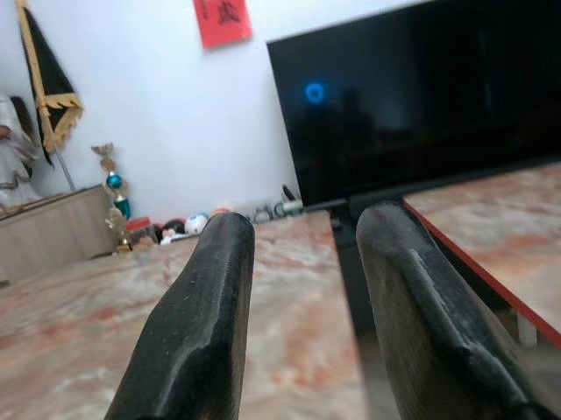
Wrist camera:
What's the camera's distance to the point at (x=328, y=235)? (in cm) Number only.
75.1
Give the depth of the point at (x=550, y=307) relative to the camera. (in cm) Number only.
37.7
I want to know how far the point at (x=435, y=297) is from the camera. (in cm) Number only.
6.1
How far back from the lens is the point at (x=271, y=371)? (in cm) Number only.
39.1
From the camera, how far is the point at (x=136, y=282)? (in cm) Number only.
76.9
I want to know how far the point at (x=437, y=191) is from the camera. (in cm) Number only.
87.4
From the viewpoint of this shot, is the point at (x=270, y=260) under 200 centimeters away?
yes
Estimate how far the point at (x=435, y=297) lies from the point at (x=271, y=371) in the physical scene. (in cm) Number only.
37.2
